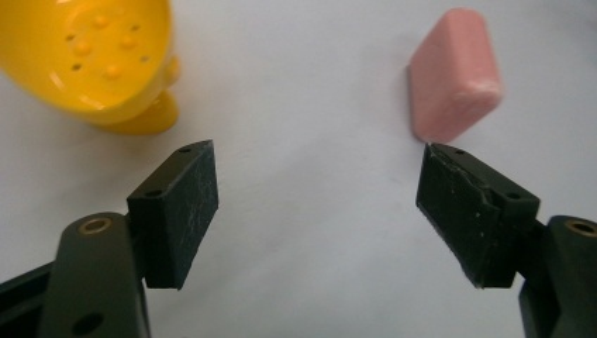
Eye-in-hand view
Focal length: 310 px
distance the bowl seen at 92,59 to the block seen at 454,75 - 7.7 inches
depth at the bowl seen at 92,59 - 6.1 inches
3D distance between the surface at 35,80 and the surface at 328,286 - 6.5 inches
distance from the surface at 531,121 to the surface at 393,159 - 5.5 inches
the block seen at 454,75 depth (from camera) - 6.9 inches
